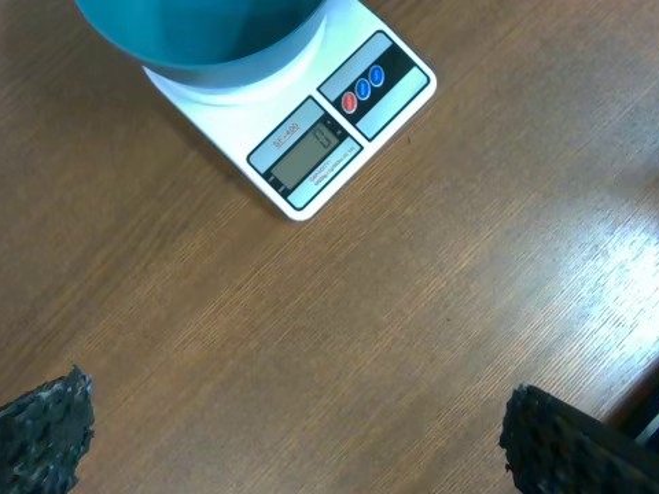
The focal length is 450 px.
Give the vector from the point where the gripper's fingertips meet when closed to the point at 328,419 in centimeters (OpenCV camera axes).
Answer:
(0.5, 8.9, 22.3)

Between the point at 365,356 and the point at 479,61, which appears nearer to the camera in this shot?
the point at 365,356

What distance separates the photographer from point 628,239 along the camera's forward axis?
1.118 ft

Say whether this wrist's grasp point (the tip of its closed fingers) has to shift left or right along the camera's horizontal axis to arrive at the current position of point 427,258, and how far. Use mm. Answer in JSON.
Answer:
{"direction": "right", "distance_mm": 79}

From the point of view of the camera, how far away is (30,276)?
328mm

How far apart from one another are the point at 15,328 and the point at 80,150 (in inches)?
5.73

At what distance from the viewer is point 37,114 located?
1.133 feet

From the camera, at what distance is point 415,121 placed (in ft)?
1.15

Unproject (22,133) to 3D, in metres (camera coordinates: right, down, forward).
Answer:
(-0.247, -0.091, 0.343)

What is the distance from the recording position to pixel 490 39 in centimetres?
36.0

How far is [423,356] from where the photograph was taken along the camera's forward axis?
0.33 m

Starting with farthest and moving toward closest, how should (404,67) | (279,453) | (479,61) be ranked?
(479,61) → (404,67) → (279,453)

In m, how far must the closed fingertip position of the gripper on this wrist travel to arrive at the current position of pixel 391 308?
0.24

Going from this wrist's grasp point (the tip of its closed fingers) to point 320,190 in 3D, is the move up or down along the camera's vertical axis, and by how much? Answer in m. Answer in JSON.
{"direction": "up", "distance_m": 0.075}

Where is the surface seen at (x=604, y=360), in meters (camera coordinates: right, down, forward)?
(0.198, 0.081, 0.329)

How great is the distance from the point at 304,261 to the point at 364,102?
126 millimetres

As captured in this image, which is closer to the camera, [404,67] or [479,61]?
[404,67]

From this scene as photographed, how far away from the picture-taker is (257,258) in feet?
1.09

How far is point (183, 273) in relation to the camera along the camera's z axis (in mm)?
330

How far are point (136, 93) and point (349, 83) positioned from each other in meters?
0.17

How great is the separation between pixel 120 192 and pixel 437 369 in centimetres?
27.3

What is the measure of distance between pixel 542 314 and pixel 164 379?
0.28 m

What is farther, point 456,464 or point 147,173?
point 147,173

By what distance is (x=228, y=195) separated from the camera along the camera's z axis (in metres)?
0.34

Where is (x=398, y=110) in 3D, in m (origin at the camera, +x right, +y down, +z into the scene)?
(0.051, -0.101, 0.333)

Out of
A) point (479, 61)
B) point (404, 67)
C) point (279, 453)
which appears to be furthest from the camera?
point (479, 61)

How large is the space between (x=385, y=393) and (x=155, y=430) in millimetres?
168
